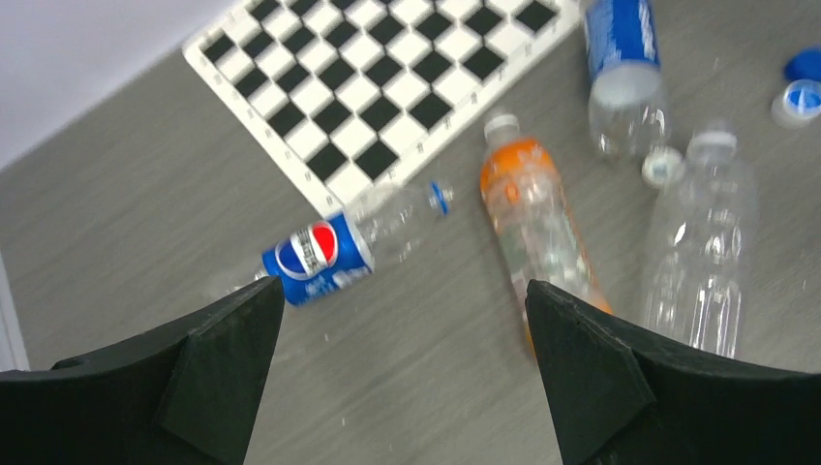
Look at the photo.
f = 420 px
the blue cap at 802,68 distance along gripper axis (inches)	9.7
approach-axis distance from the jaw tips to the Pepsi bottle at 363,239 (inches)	5.3
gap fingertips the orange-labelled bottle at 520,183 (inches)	7.8
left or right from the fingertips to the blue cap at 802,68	right
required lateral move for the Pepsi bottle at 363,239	left
